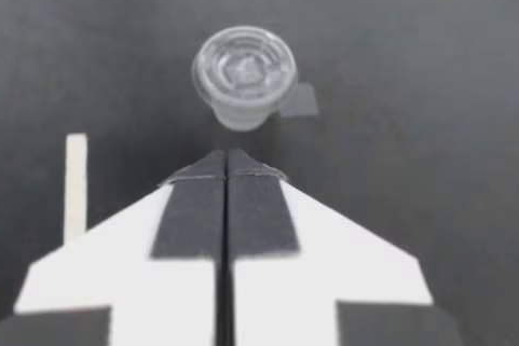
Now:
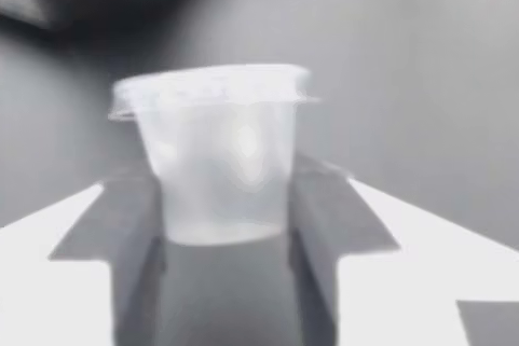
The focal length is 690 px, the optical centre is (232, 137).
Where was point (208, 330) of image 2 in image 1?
[142, 60]
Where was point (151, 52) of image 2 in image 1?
out of view
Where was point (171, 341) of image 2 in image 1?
[105, 64]
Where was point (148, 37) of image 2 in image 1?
out of view
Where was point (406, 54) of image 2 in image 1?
out of view
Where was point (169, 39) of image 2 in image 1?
out of view
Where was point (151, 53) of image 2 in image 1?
out of view
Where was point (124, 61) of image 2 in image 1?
out of view
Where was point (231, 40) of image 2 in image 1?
out of view
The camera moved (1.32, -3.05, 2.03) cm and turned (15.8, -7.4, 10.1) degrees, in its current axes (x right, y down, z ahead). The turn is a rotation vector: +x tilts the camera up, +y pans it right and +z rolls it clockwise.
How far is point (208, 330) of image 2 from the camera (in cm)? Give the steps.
Same point in image 1: (142, 60)
Lens distortion: small
Without the rotation = (142, 60) rotated by (-15.8, 7.4, -10.1) degrees = (236, 260)
Disparity in y = 260 - 330 = -70 px
Pixels from centre = 260 - 137 = 123 px
Depth = (focal length * move down - pixels from centre * move ahead) / disparity = (690 * (-3.05) - 123 * 2.03) / (-70) = (-2104.5 - 249.69) / (-70) = -2354.19 / (-70) = 33.6 cm
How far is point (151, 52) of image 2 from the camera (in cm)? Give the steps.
Same point in image 1: out of view, so can't triangulate
Depth ~ 46.9 cm
